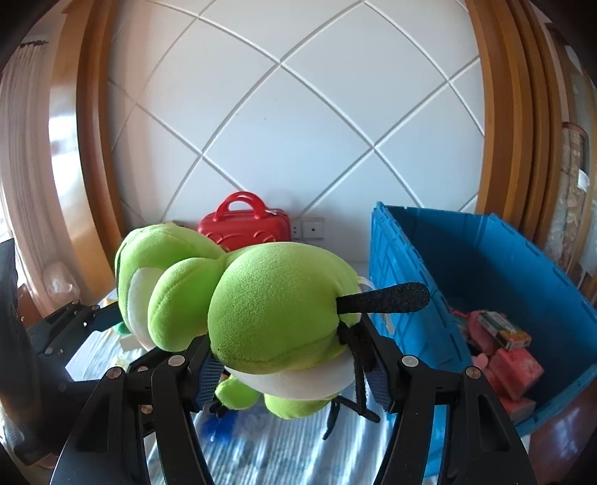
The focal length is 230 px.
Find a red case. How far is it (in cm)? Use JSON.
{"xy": [233, 230], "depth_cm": 64.6}
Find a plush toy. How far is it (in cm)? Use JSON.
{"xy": [264, 302], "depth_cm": 8.7}
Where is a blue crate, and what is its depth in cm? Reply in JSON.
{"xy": [480, 263], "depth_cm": 52.6}
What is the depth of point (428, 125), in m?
0.580
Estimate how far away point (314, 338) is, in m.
0.086
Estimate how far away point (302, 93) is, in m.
0.585
